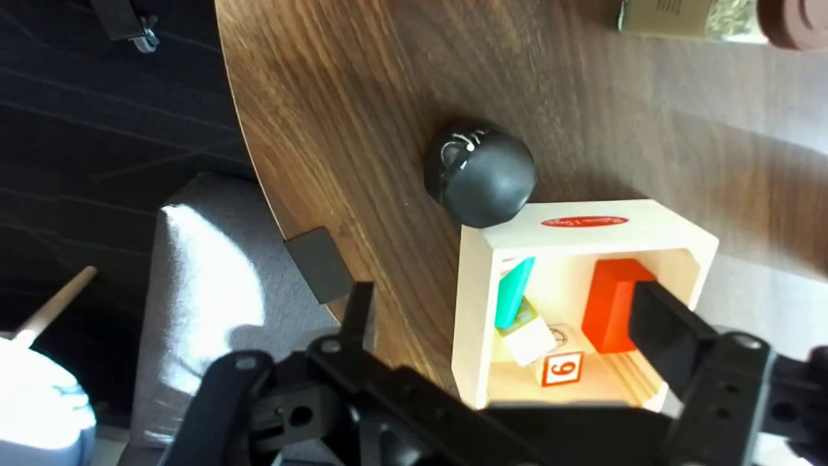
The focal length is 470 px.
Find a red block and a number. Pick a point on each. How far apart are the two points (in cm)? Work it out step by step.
Red block: at (605, 304), depth: about 32.0 cm
Number: at (563, 369), depth: about 31.4 cm
Offset across the image: about 5.2 cm
Depth offset = 32.0 - 31.4 = 0.6 cm
Distance = sqrt(offset across the image^2 + depth offset^2) = sqrt(5.2^2 + 0.6^2) = 5.2 cm
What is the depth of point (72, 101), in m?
1.115
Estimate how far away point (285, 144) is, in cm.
26.1
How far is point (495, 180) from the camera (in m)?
0.233
